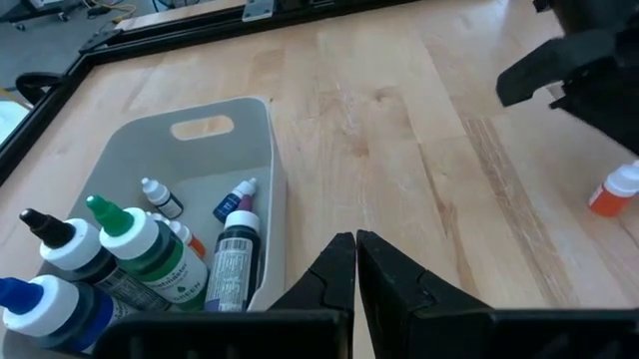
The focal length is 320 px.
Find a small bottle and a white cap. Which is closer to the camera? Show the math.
Small bottle: at (167, 203), depth ≈ 28.2 cm
White cap: at (245, 218), depth ≈ 25.1 cm
Comparison: 25.1 < 28.2
Closer to the camera: white cap
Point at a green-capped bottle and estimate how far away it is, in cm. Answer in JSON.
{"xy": [150, 250], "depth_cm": 18.6}
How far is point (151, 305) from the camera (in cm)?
22.9
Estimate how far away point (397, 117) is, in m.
0.338
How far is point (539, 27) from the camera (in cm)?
39.4
